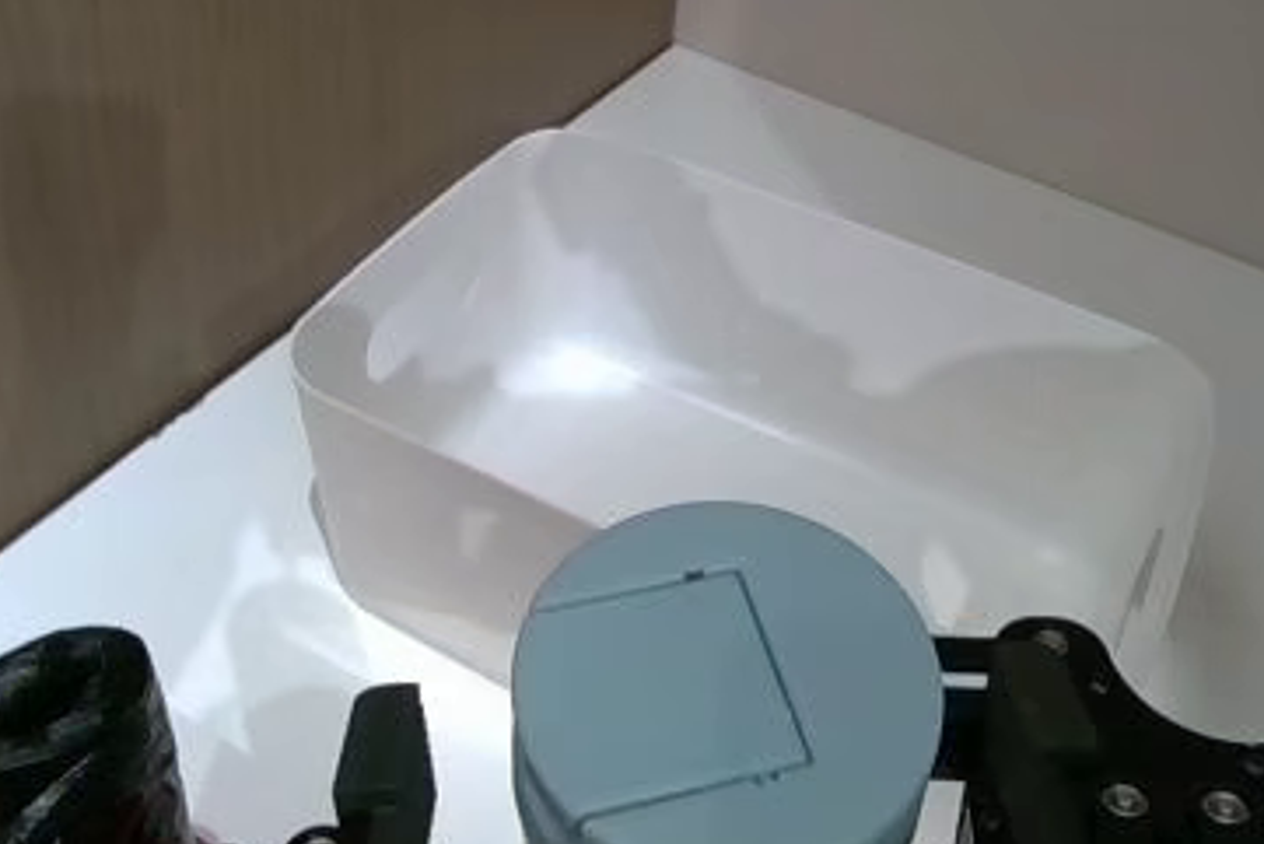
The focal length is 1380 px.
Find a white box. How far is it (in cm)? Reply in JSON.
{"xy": [603, 330], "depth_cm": 64.0}
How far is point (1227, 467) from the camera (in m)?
0.636
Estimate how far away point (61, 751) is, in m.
0.296
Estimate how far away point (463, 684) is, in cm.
51.0
